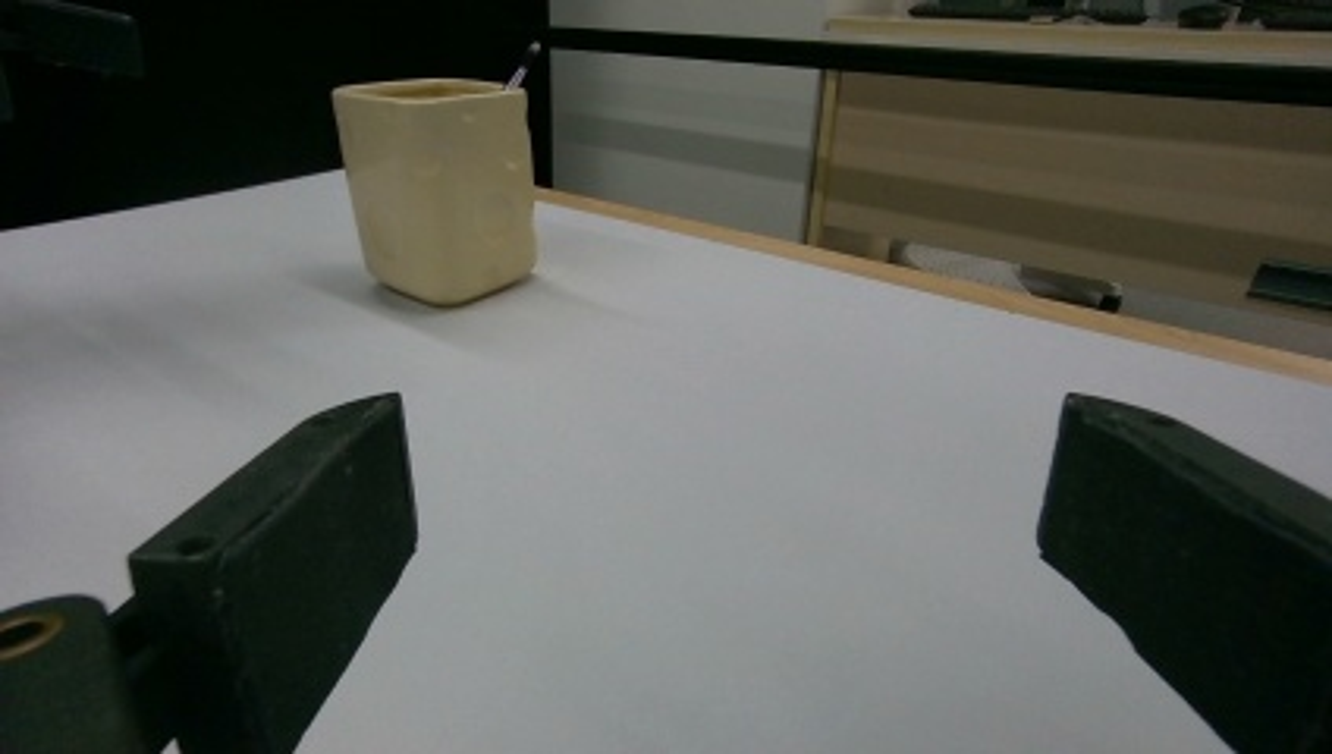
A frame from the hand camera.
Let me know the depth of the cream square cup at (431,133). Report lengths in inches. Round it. Roughly 13 in from the viewpoint.
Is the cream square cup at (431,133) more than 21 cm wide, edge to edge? no
